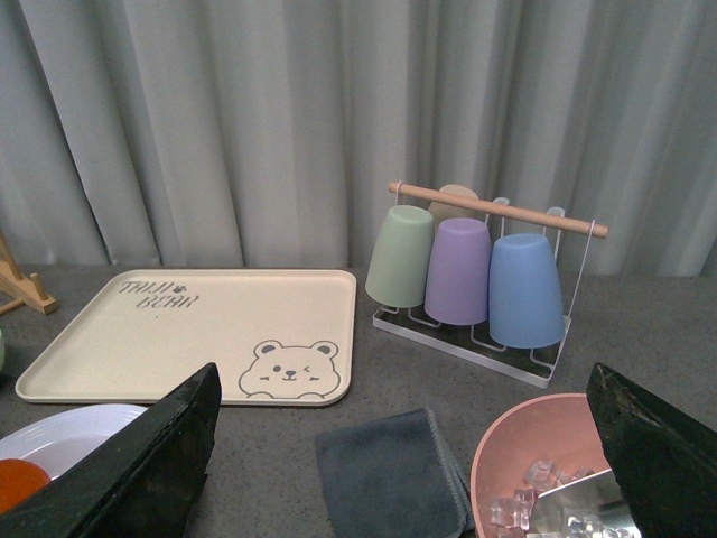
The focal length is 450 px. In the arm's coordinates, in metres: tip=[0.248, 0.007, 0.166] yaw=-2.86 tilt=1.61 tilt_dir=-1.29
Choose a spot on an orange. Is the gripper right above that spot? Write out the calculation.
Orange: at (20, 476)
Going straight down, the gripper lands: below the picture
Gap right in the picture ≈ -0.282 m
Gap up in the picture ≈ 0.154 m
Picture right, in the arm's axes = (cos(yaw), sin(yaw)) = (cos(-2.86), sin(-2.86)) = (-0.961, -0.278)
Picture up, in the arm's axes = (-sin(yaw), cos(yaw)) = (0.278, -0.961)
Move = gap right × picture right + gap up × picture up = -0.282 × (-0.961, -0.278) + 0.154 × (0.278, -0.961) = (0.314, -0.070) m
Goal = tip + move = (0.248, 0.007) + (0.314, -0.070) = (0.562, -0.063) m
Length of the move = √(0.314² + (-0.070)²) = 0.322 m
Lined up (within 0.02 m)? 0.322 ≥ 0.02, so no
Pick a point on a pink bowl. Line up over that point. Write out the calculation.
Pink bowl: at (517, 439)
Going straight down, the gripper lands: below the picture
Gap right in the picture ≈ 0.109 m
Gap up in the picture ≈ 0.171 m
Picture right, in the arm's axes = (cos(yaw), sin(yaw)) = (cos(-2.86), sin(-2.86)) = (-0.961, -0.278)
Picture up, in the arm's axes = (-sin(yaw), cos(yaw)) = (0.278, -0.961)
Move = gap right × picture right + gap up × picture up = 0.109 × (-0.961, -0.278) + 0.171 × (0.278, -0.961) = (-0.057, -0.195) m
Goal = tip + move = (0.248, 0.007) + (-0.057, -0.195) = (0.191, -0.188) m
Length of the move = √((-0.057)² + (-0.195)²) = 0.203 m
Lined up already (within 0.02 m)? 0.203 ≥ 0.02, so no
